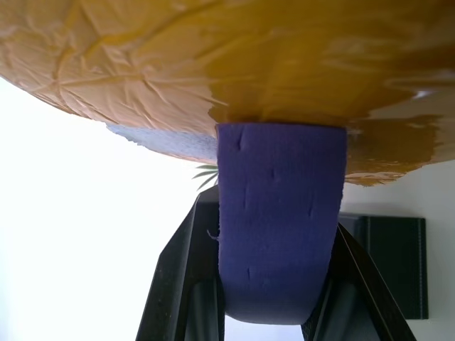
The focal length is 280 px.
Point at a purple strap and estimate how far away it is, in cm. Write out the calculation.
Pixel: (281, 170)
Edges: (220, 224), (336, 224)
Size in the image = 336 − 220 = 116 px
Physical size ≈ 2.3 cm
Depth = focal length × physical size ÷ size in the image = 280 × 2.3 ÷ 116 = 5.6 cm
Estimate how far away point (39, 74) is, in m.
0.06
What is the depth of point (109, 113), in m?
0.07
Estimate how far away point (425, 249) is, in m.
0.34
